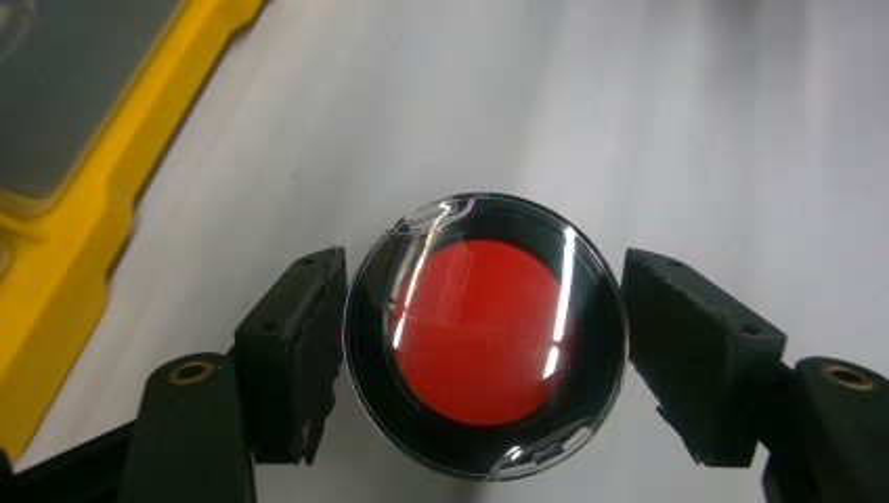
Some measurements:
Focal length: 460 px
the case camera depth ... 8.3 centimeters
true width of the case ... 5.1 centimeters
